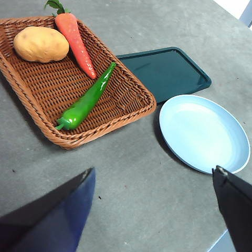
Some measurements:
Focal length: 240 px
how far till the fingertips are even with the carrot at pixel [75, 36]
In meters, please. 0.379
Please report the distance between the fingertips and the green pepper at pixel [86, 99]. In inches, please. 11.8
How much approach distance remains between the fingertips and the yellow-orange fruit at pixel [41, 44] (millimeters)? 329
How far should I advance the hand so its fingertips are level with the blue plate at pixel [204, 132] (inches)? 14.0
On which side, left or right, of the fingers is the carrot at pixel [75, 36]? left
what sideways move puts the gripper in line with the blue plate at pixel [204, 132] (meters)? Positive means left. -0.104
